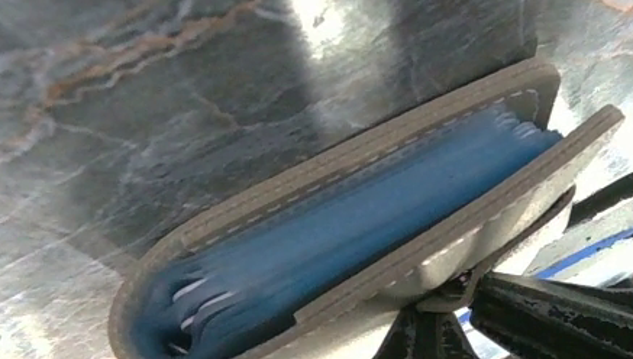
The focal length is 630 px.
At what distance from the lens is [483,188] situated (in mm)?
95

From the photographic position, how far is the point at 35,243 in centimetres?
7.8

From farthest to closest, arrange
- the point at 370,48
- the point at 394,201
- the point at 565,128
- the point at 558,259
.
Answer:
the point at 558,259, the point at 565,128, the point at 394,201, the point at 370,48

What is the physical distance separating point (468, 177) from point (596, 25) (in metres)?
0.030

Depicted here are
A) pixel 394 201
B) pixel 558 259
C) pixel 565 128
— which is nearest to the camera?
pixel 394 201

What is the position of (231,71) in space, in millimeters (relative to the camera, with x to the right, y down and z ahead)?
(-8, -10, 65)

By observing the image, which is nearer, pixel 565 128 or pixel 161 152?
pixel 161 152

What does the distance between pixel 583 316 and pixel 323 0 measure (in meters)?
0.072

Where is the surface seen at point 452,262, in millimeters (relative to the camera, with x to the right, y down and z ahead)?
(23, 14, 105)

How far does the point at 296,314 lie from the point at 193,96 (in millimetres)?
41

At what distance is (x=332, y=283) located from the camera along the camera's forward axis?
0.311ft

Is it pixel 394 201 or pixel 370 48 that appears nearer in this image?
pixel 370 48

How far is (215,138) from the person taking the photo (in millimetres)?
74

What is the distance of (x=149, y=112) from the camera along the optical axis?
6.6cm

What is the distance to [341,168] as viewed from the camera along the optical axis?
0.286 feet

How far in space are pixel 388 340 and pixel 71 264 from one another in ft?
0.169

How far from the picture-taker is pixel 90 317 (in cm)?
10.3

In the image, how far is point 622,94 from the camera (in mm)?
121

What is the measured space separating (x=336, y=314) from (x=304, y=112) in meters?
0.033

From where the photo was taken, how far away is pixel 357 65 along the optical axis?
0.240ft

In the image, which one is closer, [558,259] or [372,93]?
[372,93]

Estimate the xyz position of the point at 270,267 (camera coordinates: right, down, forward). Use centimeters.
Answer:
(-0.6, 1.2, 9.1)

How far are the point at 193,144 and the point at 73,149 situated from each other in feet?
0.041
